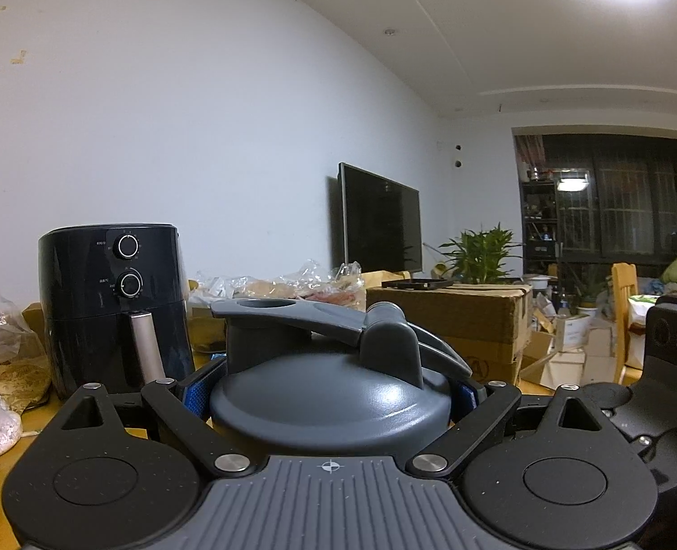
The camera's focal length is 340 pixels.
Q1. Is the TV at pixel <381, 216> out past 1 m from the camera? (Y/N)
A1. Y

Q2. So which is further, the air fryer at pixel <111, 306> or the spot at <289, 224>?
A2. That's the spot at <289, 224>.

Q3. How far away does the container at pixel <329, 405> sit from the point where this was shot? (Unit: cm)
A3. It's 9 cm away.

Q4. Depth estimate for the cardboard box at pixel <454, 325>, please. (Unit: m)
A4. Around 0.43 m.

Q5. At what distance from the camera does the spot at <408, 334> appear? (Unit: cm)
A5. Roughly 10 cm.

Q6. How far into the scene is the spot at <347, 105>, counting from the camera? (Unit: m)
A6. That's 1.74 m.

